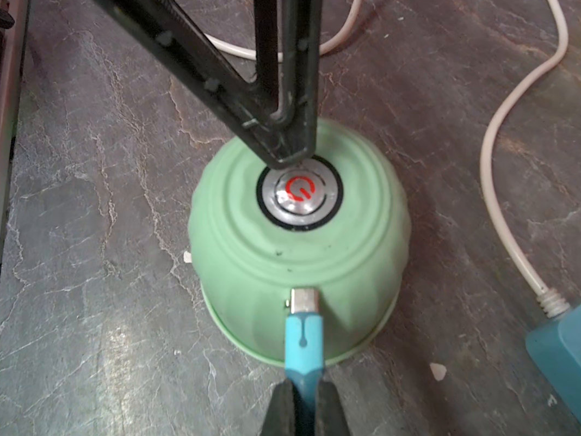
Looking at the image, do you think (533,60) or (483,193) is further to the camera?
(533,60)

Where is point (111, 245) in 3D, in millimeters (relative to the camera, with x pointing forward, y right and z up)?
(242, -114, -16)

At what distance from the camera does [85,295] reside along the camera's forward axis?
22.8 centimetres

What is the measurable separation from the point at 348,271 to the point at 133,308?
161 millimetres

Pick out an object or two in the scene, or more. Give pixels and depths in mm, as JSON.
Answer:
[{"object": "teal power strip", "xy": [572, 349], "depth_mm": 174}, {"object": "teal charging plug", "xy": [303, 332], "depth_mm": 100}]

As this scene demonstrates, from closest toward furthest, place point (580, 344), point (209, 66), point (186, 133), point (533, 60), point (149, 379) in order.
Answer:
point (209, 66) → point (580, 344) → point (149, 379) → point (186, 133) → point (533, 60)

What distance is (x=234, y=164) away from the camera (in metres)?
0.13

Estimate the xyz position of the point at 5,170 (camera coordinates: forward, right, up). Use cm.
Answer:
(27.2, -20.4, 3.3)

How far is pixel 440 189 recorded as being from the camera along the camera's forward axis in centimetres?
25.2

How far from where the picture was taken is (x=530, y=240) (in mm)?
233

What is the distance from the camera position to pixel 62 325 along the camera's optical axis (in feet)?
0.72

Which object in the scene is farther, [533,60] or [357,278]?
[533,60]

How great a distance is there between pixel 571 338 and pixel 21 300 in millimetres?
303

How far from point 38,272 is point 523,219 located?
31.4 cm

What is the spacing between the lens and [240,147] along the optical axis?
13.2 centimetres

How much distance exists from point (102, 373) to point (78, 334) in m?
0.03

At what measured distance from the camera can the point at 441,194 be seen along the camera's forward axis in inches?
9.84

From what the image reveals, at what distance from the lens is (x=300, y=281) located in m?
0.11
